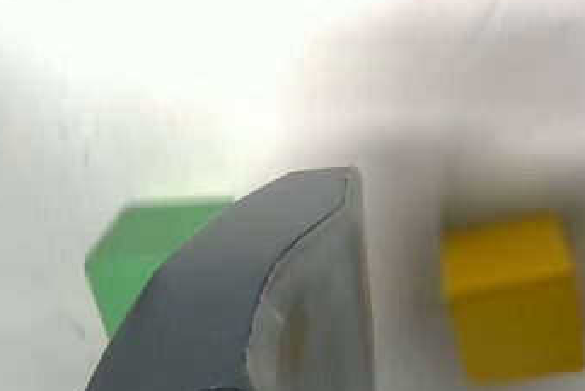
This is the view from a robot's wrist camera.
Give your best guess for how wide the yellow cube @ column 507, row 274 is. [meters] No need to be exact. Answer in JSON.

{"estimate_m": 0.04}

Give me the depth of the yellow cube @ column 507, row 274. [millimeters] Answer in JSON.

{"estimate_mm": 214}

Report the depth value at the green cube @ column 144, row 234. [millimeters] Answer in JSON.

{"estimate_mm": 222}

